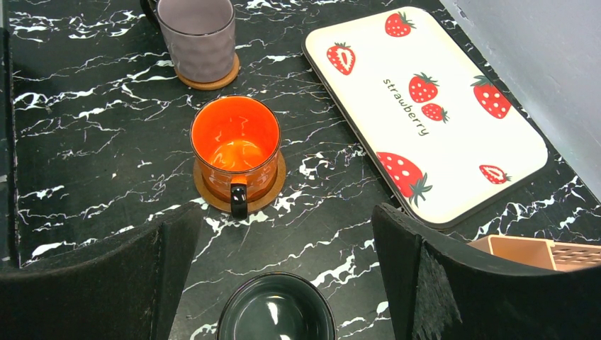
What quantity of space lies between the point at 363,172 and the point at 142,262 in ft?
1.106

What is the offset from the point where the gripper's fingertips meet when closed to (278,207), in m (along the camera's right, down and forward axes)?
(-0.019, 0.024, 0.218)

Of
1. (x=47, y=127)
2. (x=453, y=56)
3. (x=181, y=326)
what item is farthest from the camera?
(x=453, y=56)

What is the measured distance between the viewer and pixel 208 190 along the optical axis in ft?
1.162

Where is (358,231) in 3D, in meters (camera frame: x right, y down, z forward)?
(0.068, 0.070, 0.367)

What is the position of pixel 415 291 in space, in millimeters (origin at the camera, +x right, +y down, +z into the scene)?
(36, 37, 96)

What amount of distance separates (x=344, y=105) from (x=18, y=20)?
0.476 metres

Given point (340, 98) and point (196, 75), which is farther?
point (340, 98)

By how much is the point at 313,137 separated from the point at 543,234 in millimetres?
330

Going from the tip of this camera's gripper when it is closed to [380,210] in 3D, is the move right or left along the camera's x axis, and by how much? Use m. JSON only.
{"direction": "right", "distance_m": 0.043}

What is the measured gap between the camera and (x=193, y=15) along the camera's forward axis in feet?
1.227

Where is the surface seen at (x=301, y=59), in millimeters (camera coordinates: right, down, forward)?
(1, -174, 472)

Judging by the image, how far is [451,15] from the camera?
1.881 feet

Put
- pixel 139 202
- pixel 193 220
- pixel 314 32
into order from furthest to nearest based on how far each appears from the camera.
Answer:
1. pixel 314 32
2. pixel 139 202
3. pixel 193 220

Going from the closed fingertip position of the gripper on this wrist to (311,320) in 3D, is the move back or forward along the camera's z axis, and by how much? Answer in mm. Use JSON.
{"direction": "forward", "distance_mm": 156}

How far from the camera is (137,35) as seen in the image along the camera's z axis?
17.69 inches

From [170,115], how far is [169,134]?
2.8cm

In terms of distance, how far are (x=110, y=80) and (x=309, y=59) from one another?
0.276m

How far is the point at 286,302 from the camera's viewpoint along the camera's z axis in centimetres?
31.6

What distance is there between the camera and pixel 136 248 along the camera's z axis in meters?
0.090

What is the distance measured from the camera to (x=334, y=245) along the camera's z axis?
14.03 inches

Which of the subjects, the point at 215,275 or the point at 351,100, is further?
the point at 351,100

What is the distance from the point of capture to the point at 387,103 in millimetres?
454

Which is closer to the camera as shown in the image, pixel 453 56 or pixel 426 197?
pixel 426 197

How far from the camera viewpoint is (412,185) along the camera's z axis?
400 mm

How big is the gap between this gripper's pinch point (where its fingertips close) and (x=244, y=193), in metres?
0.136

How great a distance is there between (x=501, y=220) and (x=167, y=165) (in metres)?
0.432
